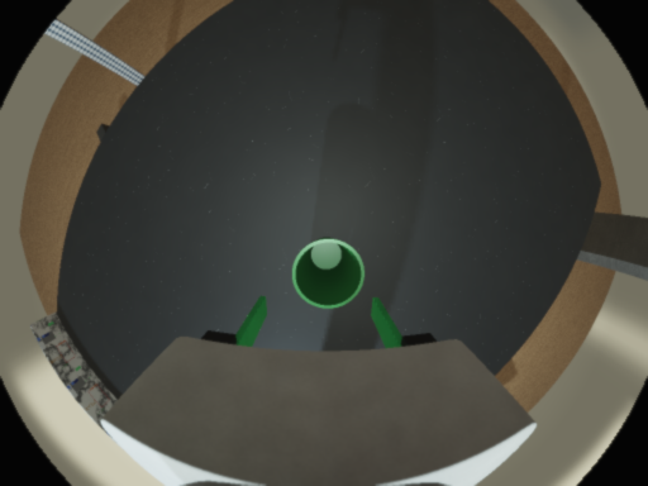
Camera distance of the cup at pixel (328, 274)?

11.2in.

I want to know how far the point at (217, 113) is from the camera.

10.6in.

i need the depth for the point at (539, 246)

12.0in.

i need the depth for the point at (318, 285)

9.7in.

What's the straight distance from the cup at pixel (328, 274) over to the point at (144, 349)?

18.1in.

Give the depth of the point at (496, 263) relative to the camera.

12.2in.

